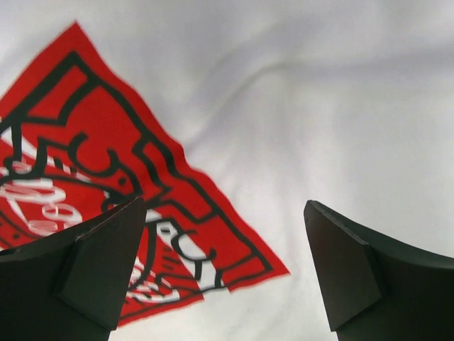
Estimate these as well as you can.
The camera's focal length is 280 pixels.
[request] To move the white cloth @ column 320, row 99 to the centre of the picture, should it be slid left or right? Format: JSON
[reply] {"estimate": "left"}
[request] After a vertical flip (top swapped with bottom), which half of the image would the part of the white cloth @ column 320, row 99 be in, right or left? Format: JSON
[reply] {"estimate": "right"}
